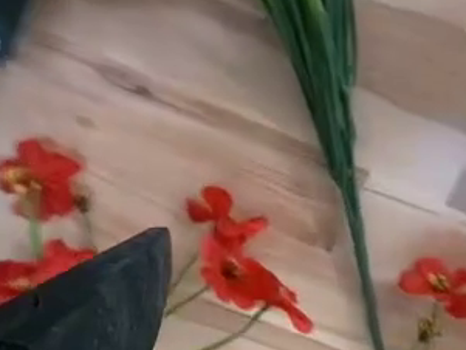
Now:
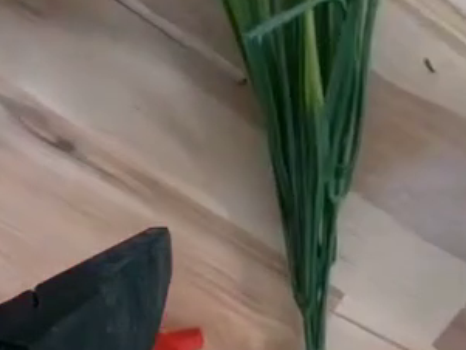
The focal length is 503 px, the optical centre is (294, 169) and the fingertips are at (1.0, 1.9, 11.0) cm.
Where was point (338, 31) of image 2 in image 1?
out of view
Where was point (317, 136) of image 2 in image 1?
[324, 39]
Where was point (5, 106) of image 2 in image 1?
[96, 69]
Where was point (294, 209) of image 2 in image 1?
[318, 103]
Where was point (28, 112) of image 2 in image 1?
[112, 71]
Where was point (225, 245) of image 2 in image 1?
[273, 148]
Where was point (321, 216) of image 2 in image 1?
[338, 104]
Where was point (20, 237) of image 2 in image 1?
[121, 167]
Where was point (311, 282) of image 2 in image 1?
[341, 162]
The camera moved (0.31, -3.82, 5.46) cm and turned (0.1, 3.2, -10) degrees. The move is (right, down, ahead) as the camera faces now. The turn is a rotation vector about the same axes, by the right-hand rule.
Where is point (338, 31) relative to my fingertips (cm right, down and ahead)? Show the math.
Same point in image 1: out of view, so can't triangulate
Depth ~ 14.8 cm
Right of the camera = (x - centre x) * depth / focal length = (338 - 294) * 14.8 / 503 = 1.3 cm
Down from the camera = (y - centre y) * depth / focal length = (31 - 169) * 14.8 / 503 = -4.1 cm
From the fingertips = (right, down, depth) - fingertips = (1.3, -4.1, 14.8) - (1.0, 1.9, 11.0) = (0.3, -6.0, 3.8) cm
Is that point where the fingertips would close? no
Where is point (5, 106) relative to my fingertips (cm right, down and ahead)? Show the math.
Same point in image 1: (96, 69)
Lens distortion: small
With the camera's turn undone = (96, 69) rotated by (-0.1, -3.2, 10) degrees = (84, 32)
Shift in x = 84 - 5 = 79 px
Pixels from centre = 84 - 294 = -210 px
Depth = (focal length * move right - pixels from centre * move ahead) / shift = (503 * 0.31 - (-210) * 5.46) / 79 = (155.93 - (-1146.6)) / 79 = 1302.53 / 79 = 16.5 cm
Right of the camera = (x - centre x) * depth / focal length = (5 - 294) * 16.5 / 503 = -9.5 cm
Down from the camera = (y - centre y) * depth / focal length = (106 - 169) * 16.5 / 503 = -2.1 cm
From the fingertips = (right, down, depth) - fingertips = (-9.5, -2.1, 16.5) - (1.0, 1.9, 11.0) = (-10.5, -4.0, 5.5) cm
Is that point where the fingertips would close? no
